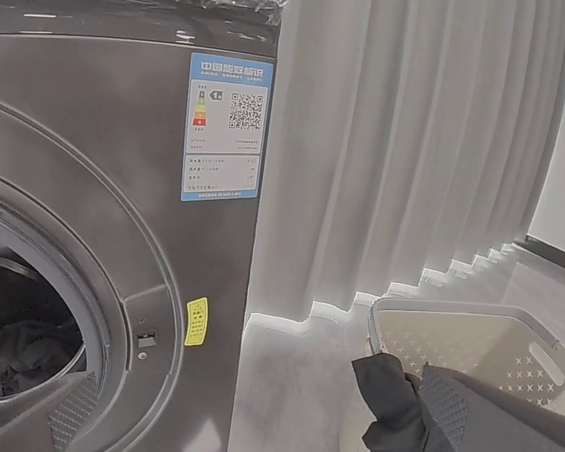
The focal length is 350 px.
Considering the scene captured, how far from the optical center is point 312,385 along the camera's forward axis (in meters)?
0.857

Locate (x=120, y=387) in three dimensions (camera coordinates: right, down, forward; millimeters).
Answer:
(-157, 163, 306)

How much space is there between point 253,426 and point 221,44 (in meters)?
0.760

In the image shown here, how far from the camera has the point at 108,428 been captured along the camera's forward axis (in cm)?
32.0

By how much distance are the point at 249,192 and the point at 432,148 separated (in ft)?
3.384

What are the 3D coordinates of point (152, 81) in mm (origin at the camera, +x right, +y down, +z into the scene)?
(-86, -96, 207)

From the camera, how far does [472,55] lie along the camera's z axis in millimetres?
1021

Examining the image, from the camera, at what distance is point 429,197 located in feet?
3.995

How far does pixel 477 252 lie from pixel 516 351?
1156 mm

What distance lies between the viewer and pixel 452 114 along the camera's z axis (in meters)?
1.095

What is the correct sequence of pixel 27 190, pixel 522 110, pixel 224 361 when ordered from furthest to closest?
pixel 522 110 → pixel 224 361 → pixel 27 190

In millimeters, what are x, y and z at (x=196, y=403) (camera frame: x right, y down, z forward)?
(-92, 199, 357)

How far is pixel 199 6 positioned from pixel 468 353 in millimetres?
798

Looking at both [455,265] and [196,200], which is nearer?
[196,200]

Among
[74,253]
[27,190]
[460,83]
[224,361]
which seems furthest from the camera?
[460,83]

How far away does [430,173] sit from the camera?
3.849 ft

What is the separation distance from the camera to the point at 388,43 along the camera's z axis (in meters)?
0.842

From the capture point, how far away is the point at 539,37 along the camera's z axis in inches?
49.88

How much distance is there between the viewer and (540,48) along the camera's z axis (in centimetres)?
129.2

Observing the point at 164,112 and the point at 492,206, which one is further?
the point at 492,206

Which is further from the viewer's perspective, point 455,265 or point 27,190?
point 455,265

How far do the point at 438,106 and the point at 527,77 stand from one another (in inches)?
29.89

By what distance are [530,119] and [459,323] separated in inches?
52.47
